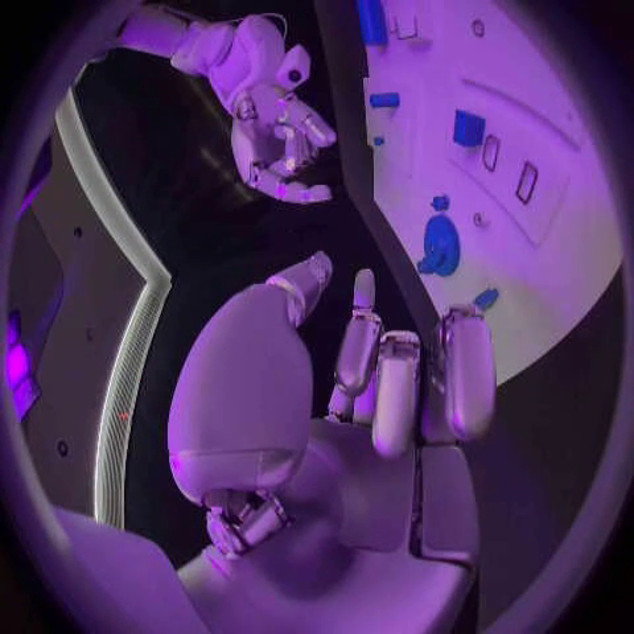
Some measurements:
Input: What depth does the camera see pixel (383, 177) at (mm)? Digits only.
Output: 312
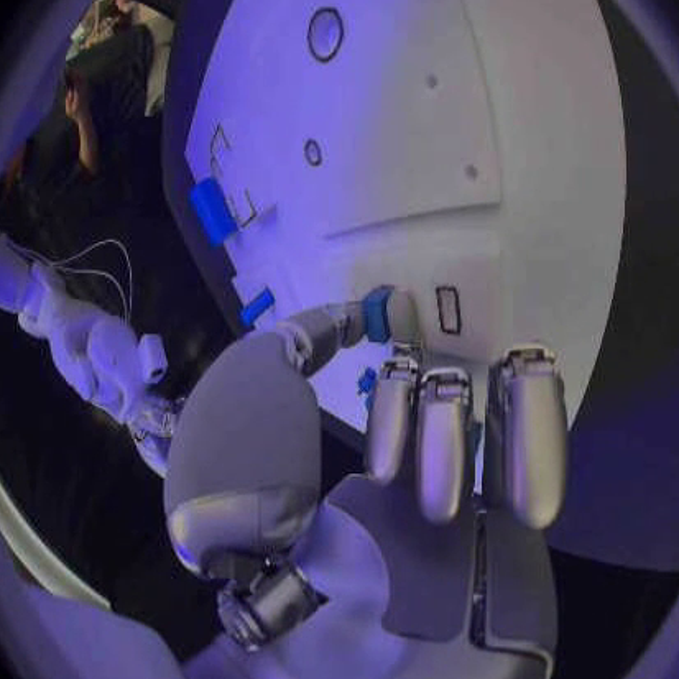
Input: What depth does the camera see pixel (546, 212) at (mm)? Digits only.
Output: 55
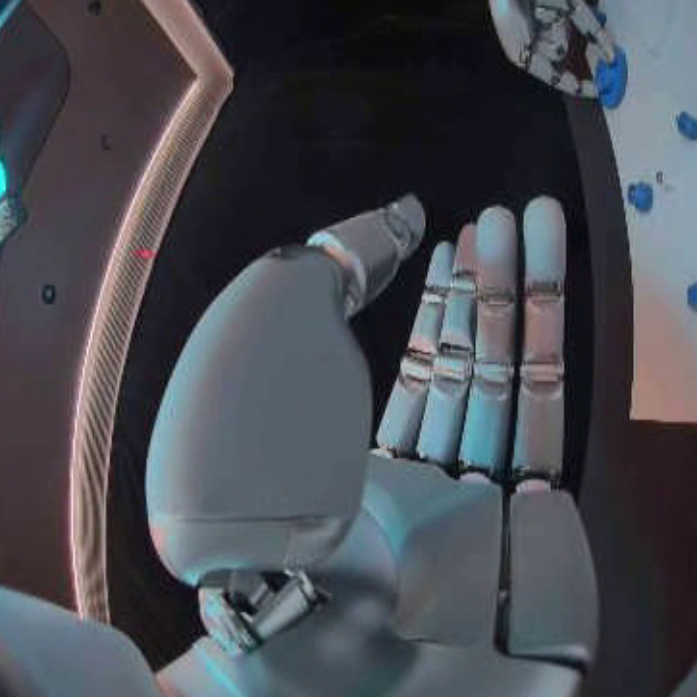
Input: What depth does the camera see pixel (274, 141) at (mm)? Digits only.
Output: 923
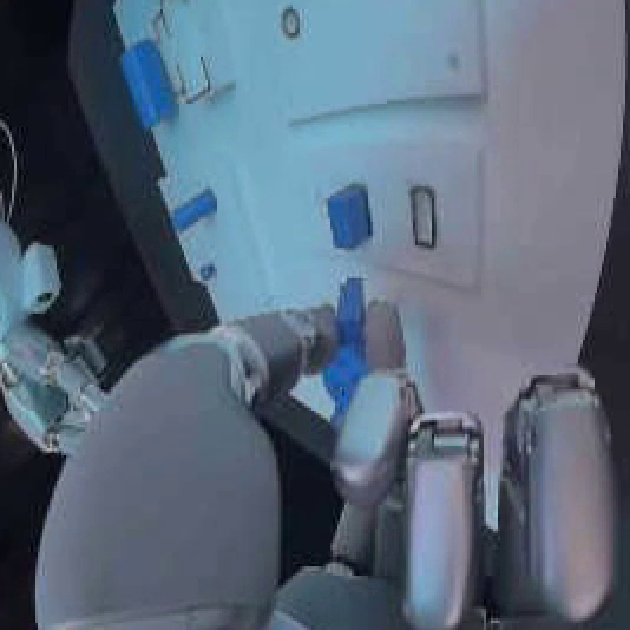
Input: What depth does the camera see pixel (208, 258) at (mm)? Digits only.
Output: 330
